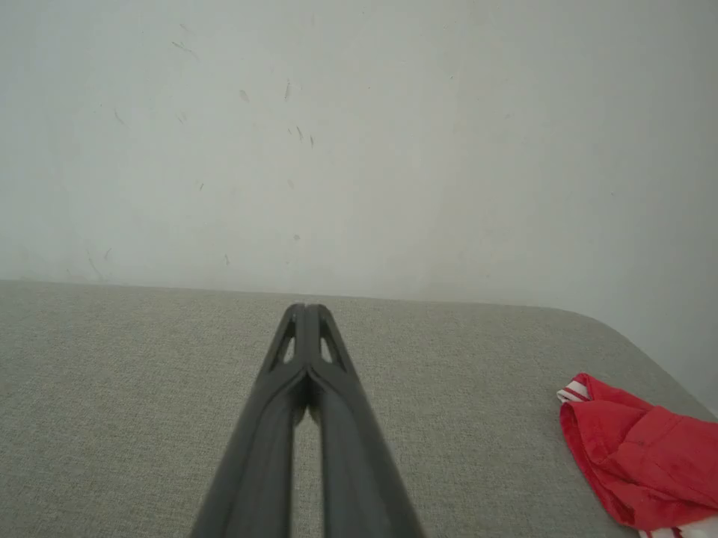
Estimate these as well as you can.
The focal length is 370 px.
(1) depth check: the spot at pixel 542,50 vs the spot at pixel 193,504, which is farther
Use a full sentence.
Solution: When the spot at pixel 542,50 and the spot at pixel 193,504 are compared by camera distance, the farther is the spot at pixel 542,50.
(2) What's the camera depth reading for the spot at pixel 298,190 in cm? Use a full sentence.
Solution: From the look of it, the spot at pixel 298,190 is 58.0 centimetres from the camera.
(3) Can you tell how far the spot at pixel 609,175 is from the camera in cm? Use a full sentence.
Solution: The spot at pixel 609,175 appears at a camera distance of 57.6 centimetres.
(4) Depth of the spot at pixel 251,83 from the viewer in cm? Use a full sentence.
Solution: In this image, the depth of the spot at pixel 251,83 is roughly 51.0 centimetres.
